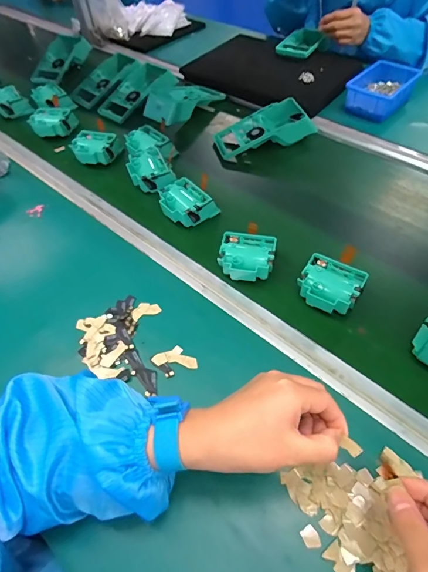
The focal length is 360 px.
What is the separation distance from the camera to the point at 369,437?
1.254 feet

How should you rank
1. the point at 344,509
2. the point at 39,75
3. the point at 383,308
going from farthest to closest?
the point at 39,75
the point at 383,308
the point at 344,509

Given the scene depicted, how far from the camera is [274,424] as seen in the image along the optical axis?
0.28 m

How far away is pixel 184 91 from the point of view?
829 millimetres

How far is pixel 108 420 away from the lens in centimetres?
29.3

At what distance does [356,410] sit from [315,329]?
0.11 m

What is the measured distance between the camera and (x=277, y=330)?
1.524ft

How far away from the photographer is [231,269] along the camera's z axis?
0.49m

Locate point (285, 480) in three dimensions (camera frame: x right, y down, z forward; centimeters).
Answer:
(7.1, 19.3, 36.0)

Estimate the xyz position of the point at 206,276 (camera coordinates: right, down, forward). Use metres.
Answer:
(-0.011, -0.014, 0.513)

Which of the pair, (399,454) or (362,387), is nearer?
(399,454)

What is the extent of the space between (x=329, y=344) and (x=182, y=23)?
1.09m

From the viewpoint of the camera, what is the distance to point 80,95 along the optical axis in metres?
0.88

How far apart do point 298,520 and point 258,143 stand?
593 mm

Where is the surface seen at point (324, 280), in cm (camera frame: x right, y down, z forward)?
(14.0, -0.7, 46.1)

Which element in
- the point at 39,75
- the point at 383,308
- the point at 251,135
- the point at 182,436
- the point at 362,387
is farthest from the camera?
the point at 39,75

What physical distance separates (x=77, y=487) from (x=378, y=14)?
3.592 feet

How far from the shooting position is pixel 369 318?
0.47 metres

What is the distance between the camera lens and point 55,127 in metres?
0.75

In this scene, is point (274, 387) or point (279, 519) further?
point (279, 519)

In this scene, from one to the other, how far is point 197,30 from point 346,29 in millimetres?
500

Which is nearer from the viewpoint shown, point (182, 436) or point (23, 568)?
point (182, 436)

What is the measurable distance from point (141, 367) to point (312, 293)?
23.0 centimetres
